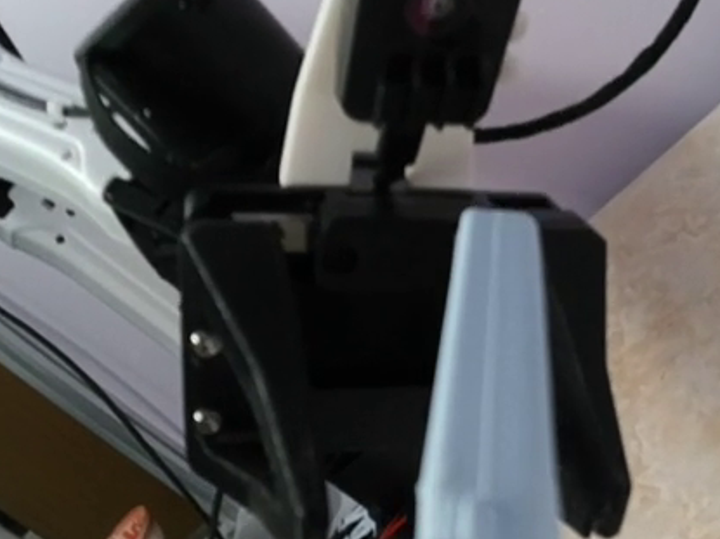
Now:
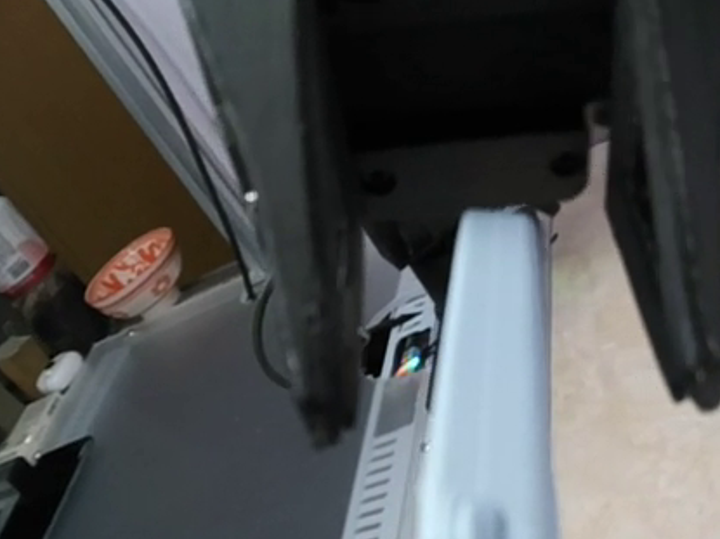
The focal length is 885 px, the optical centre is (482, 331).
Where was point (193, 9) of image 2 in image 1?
moved
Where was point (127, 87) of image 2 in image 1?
[60, 391]
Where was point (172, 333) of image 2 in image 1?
out of view
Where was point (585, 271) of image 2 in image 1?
hidden
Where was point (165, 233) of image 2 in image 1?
[141, 510]
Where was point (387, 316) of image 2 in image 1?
[336, 529]
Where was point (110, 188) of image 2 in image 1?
[102, 480]
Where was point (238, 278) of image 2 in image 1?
[214, 533]
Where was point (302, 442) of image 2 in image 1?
out of view
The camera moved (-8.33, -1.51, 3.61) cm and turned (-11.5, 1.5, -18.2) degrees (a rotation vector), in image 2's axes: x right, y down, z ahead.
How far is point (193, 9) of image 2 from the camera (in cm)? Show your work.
Same point in image 1: it moved, so can't triangulate
Depth ≈ 13.0 cm
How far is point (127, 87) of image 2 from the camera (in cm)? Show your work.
Same point in image 1: (60, 391)
Lens distortion: too large to triangulate
Depth ≈ 72.5 cm
